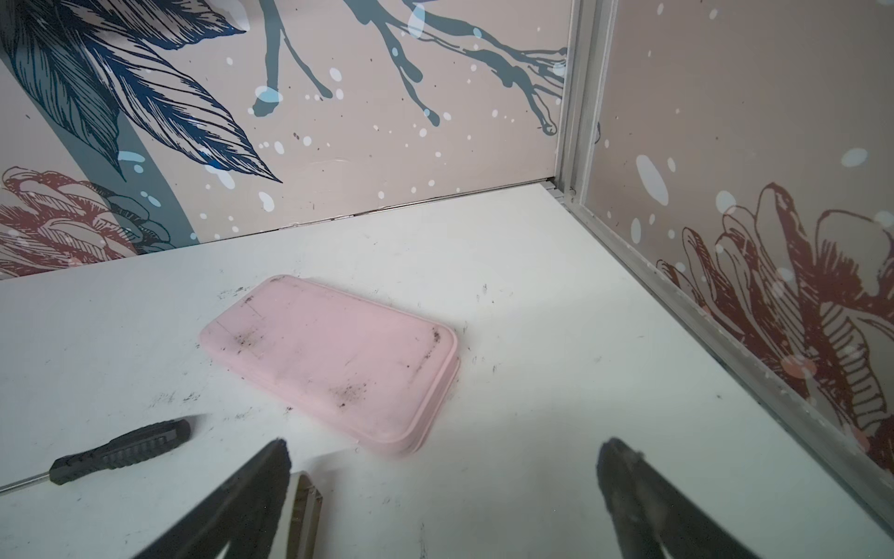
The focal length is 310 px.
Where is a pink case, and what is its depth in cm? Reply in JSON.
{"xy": [349, 357], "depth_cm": 21.7}
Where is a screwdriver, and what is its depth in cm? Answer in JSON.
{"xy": [153, 439], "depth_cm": 20.3}
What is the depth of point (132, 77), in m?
0.360
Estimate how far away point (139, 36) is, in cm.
34.3
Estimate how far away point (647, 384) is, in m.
0.213
